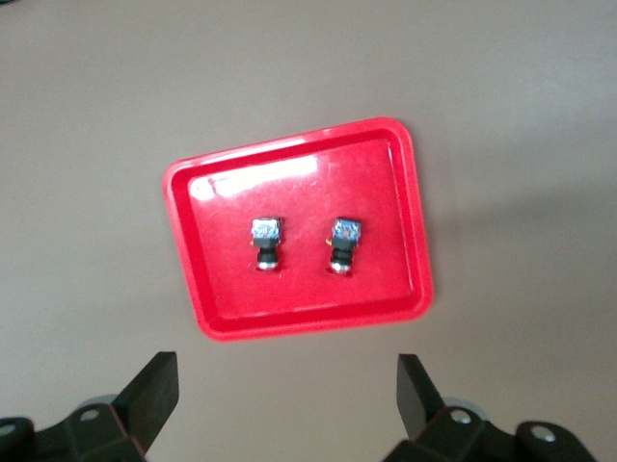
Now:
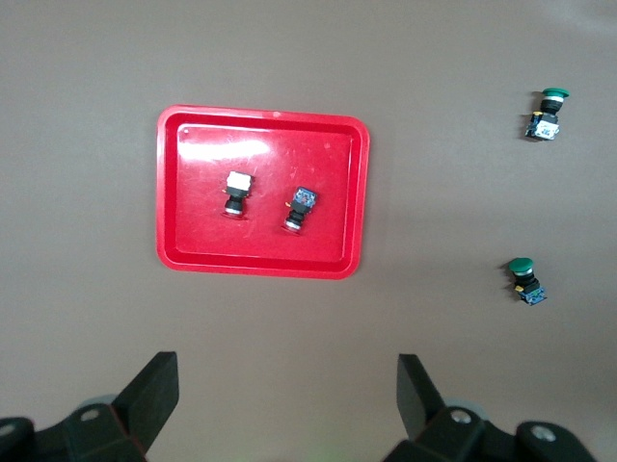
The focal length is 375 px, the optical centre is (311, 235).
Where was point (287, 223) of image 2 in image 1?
[333, 265]
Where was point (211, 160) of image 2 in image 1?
[232, 210]
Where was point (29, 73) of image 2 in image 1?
[37, 169]
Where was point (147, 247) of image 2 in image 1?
[189, 321]
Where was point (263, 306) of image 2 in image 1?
[330, 363]
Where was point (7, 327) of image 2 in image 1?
hidden
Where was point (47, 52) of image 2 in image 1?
[47, 142]
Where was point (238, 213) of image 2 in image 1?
[274, 265]
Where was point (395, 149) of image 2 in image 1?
[449, 140]
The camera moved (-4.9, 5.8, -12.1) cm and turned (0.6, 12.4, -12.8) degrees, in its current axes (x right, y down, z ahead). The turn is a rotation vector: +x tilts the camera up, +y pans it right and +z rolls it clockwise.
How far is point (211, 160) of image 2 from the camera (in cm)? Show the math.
Match in image 1: (232, 210)
Lens distortion: small
Without the rotation = (232, 210) rotated by (-0.6, -12.4, 12.8) degrees = (150, 185)
Disparity in x = 150 - 211 = -61 px
Pixels from centre = 150 - 311 = -161 px
Depth = (focal length · move right - pixels from centre · move ahead) / disparity = (375 · (-4.9) - (-161) · (-12.1)) / (-61) = (-1837.5 - 1948.1) / (-61) = -3785.6 / (-61) = 62.1 cm
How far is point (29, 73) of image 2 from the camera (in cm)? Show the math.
Match in image 1: (37, 169)
Lens distortion: small
Without the rotation = (37, 169) rotated by (-0.6, -12.4, 12.8) degrees = (-84, 78)
Disparity in x = -84 - 29 = -113 px
Pixels from centre = -84 - 311 = -395 px
Depth = (focal length · move right - pixels from centre · move ahead) / disparity = (375 · (-4.9) - (-395) · (-12.1)) / (-113) = (-1837.5 - 4779.5) / (-113) = -6617 / (-113) = 58.6 cm
